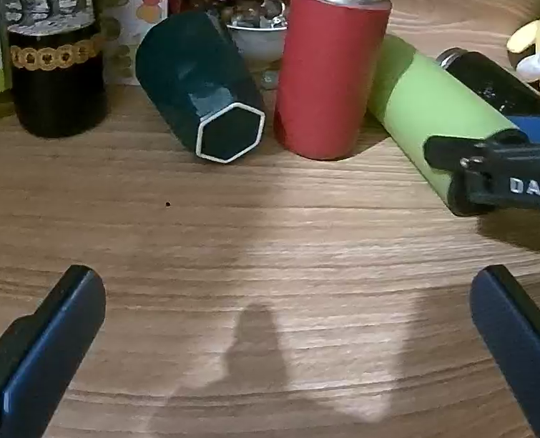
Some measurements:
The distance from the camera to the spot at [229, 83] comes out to 9.6 inches.
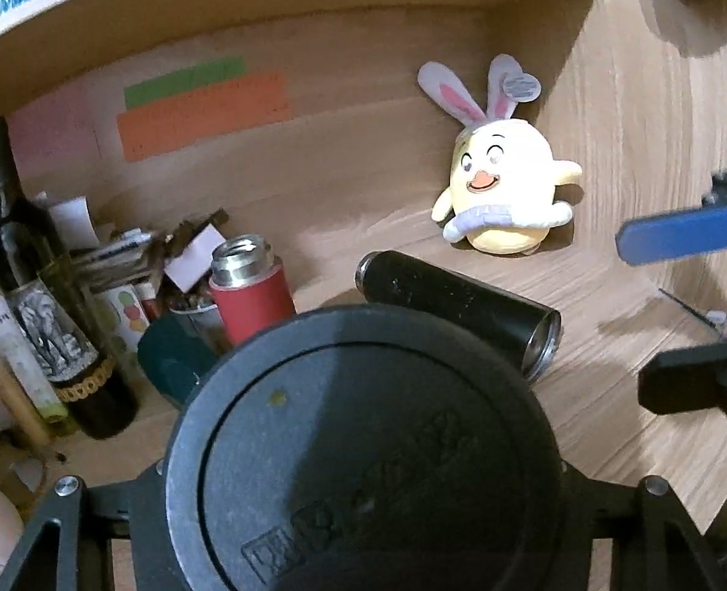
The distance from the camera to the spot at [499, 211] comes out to 15.7 inches.
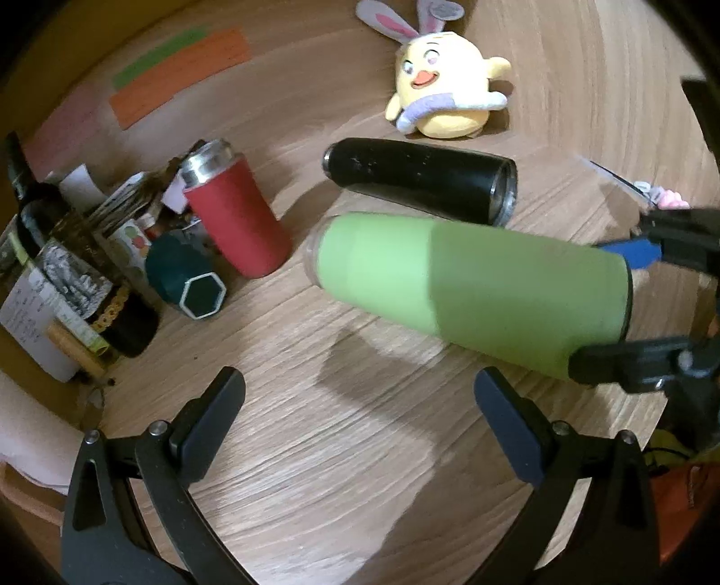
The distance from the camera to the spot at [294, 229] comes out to 11.6 inches.
